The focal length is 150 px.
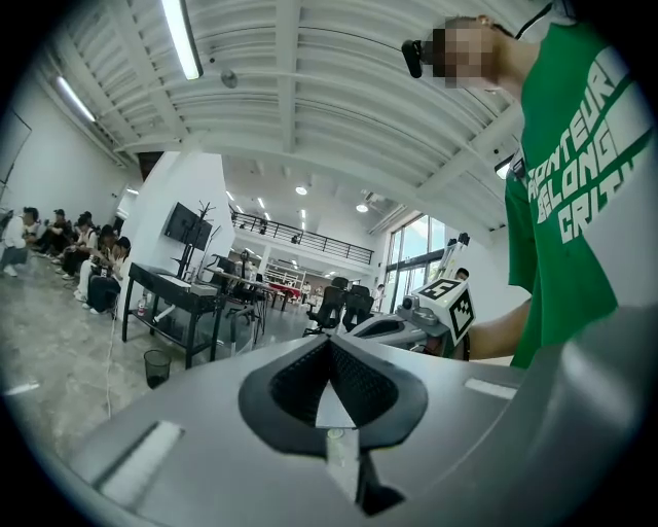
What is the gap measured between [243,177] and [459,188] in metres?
6.86

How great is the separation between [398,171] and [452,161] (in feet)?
2.27

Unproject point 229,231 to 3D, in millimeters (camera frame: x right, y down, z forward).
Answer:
(-3313, -1003, 4690)

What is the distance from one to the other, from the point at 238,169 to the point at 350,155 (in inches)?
228.65

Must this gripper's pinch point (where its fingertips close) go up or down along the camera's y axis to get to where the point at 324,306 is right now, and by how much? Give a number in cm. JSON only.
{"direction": "down", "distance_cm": 70.2}

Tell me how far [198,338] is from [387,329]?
181.6 cm

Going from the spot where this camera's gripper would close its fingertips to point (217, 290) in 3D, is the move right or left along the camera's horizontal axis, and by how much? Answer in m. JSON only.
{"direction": "left", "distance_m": 1.035}

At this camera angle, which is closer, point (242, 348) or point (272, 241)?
point (242, 348)

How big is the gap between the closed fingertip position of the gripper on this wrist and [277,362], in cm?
5.3

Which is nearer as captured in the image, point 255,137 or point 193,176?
point 255,137

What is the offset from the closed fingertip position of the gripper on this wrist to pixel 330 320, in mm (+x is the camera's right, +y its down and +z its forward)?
(35, 948, 2381)

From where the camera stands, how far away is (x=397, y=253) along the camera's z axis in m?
6.17

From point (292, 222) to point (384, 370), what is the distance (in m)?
6.32

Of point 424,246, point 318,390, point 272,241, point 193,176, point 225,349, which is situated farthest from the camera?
point 272,241

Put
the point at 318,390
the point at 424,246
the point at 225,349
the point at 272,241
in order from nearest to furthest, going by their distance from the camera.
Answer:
the point at 318,390, the point at 225,349, the point at 424,246, the point at 272,241

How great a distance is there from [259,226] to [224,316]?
14.868 ft

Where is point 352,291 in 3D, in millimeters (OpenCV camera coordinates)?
(401, 516, 2525)

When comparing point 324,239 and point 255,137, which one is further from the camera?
point 324,239

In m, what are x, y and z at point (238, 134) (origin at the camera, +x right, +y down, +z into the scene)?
(-1.241, -1.748, 1.607)

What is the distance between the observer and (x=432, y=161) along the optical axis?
57.11 inches

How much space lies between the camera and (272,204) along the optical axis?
18.846 ft

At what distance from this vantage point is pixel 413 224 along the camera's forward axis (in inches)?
217.28

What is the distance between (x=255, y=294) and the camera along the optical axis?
2457 mm

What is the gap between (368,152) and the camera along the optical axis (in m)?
1.61

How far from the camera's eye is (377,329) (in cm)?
21.9

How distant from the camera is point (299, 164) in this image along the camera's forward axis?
1.79 meters

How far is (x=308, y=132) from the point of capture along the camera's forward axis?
1.53 m
